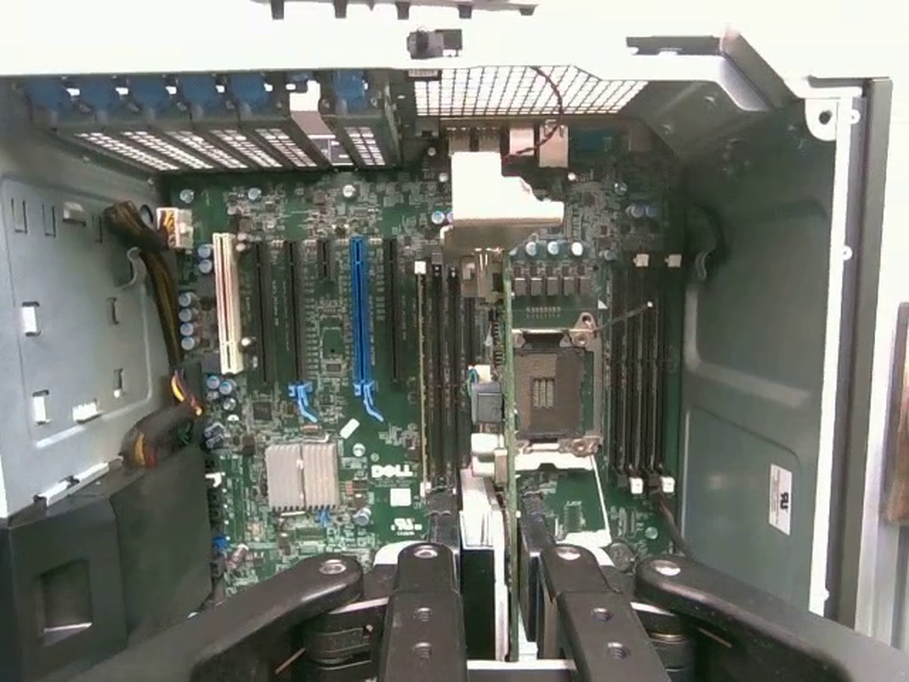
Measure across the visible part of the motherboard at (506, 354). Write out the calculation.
True size ≈ 30.6 cm
Opposite edges: (205, 382), (680, 339)
Size in the image = √((680 − 205)² + (382 − 339)²) = 477 px
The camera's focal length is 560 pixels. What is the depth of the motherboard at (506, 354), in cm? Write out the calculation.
Depth = focal length × true size ÷ size in the image = 560 × 30.6 ÷ 477 = 35.9 cm
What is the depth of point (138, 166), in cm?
31.4
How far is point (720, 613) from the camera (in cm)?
9.0
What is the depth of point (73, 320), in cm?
26.1
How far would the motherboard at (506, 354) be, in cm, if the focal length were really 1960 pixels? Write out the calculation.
Depth = focal length × true size ÷ size in the image = 1960 × 30.6 ÷ 477 = 125.7 cm
